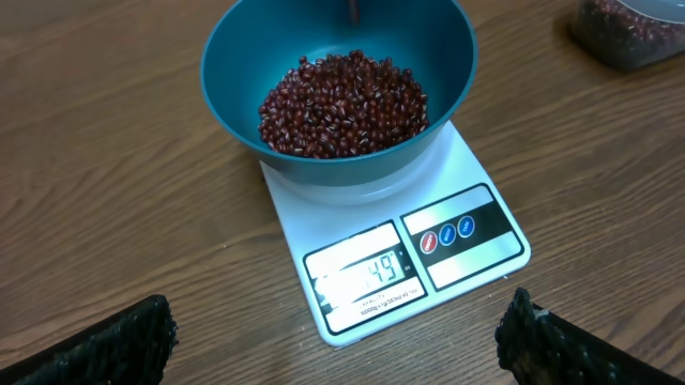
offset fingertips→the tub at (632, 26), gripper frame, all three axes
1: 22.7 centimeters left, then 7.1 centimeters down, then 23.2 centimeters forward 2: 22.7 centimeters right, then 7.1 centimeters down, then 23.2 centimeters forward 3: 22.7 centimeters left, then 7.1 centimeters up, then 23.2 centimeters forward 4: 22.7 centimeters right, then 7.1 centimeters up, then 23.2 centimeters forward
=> 4
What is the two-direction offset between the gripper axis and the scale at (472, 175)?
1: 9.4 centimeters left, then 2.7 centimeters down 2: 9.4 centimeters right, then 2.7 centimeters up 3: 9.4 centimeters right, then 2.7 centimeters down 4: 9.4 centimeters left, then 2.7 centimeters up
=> 3
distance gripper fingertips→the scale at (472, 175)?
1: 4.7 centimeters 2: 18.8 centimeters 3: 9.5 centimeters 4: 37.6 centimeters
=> 2
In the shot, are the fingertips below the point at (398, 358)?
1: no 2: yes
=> 1
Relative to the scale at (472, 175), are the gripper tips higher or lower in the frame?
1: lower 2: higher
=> 1
